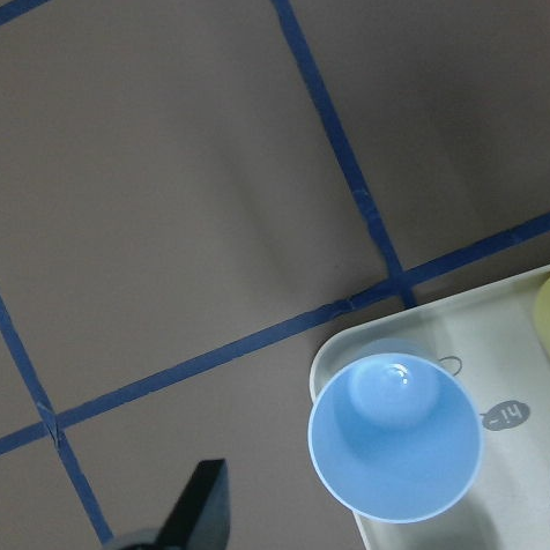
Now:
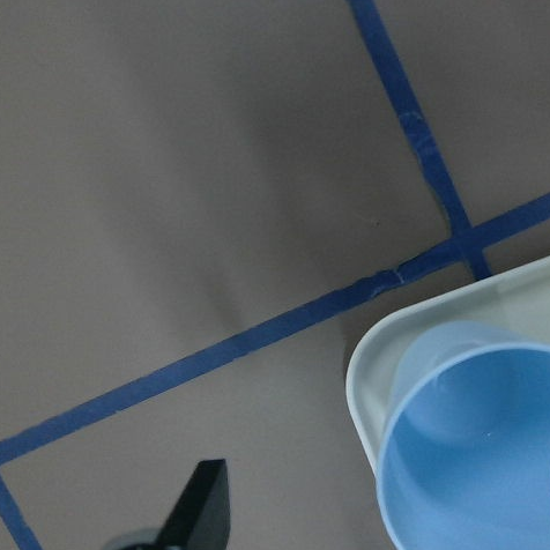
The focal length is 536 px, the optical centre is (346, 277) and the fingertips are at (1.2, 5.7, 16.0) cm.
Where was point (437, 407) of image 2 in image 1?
[374, 397]
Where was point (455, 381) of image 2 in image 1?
[388, 380]
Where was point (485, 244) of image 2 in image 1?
[413, 284]
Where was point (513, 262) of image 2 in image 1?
[432, 297]
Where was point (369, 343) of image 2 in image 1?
[326, 351]
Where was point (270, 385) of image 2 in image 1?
[258, 378]
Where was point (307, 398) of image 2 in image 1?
[283, 388]
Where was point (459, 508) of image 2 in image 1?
[378, 467]
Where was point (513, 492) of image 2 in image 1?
[416, 458]
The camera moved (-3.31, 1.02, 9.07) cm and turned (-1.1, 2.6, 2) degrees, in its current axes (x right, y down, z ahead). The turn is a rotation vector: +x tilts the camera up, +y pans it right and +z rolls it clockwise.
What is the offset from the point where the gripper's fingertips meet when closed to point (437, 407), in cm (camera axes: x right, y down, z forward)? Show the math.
In image 1: (374, 397)
Lens distortion: small
Corrected for the turn = (374, 397) rotated by (1.1, -2.6, -2) degrees = (354, 385)
Disparity in x = 354 − 437 = -83 px
Pixels from centre = 354 − 346 = 8 px
Depth = (focal length × move right − pixels from centre × move ahead) / disparity = (536 × (-3.31) − 8 × 9.07) / (-83) = (-1774.16 − 72.56) / (-83) = -1846.72 / (-83) = 22.2 cm
Right of the camera = (x − centre x) × depth / focal length = (437 − 346) × 22.2 / 536 = 3.8 cm
Down from the camera = (y − centre y) × depth / focal length = (407 − 277) × 22.2 / 536 = 5.4 cm
Offset = (right, down, depth) − fingertips = (3.8, 5.4, 22.2) − (1.2, 5.7, 16.0) = (2.6, -0.3, 6.2) cm
If I closed now, would that point be between the fingertips? no
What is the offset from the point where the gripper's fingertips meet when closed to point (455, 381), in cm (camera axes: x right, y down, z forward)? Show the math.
In image 1: (388, 380)
Lens distortion: small
Corrected for the turn = (388, 380) rotated by (1.1, -2.6, -2) degrees = (367, 368)
Disparity in x = 367 − 455 = -88 px
Pixels from centre = 367 − 346 = 21 px
Depth = (focal length × move right − pixels from centre × move ahead) / disparity = (536 × (-3.31) − 21 × 9.07) / (-88) = (-1774.16 − 190.47) / (-88) = -1964.63 / (-88) = 22.3 cm
Right of the camera = (x − centre x) × depth / focal length = (455 − 346) × 22.3 / 536 = 4.5 cm
Down from the camera = (y − centre y) × depth / focal length = (381 − 277) × 22.3 / 536 = 4.3 cm
Offset = (right, down, depth) − fingertips = (4.5, 4.3, 22.3) − (1.2, 5.7, 16.0) = (3.3, -1.4, 6.3) cm
If I closed now, would that point be between the fingertips? no
